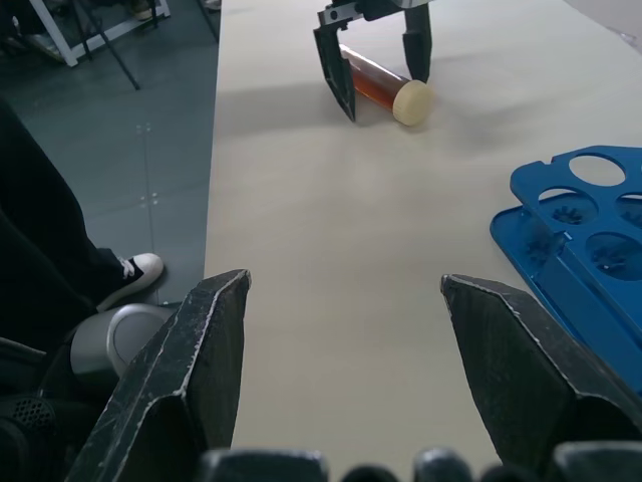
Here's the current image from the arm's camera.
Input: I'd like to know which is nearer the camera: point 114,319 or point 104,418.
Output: point 104,418
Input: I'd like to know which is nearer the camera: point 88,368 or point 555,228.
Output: point 555,228
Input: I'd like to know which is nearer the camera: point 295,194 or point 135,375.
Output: point 135,375
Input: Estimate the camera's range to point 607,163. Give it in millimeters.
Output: 271
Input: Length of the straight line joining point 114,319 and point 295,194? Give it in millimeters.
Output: 211
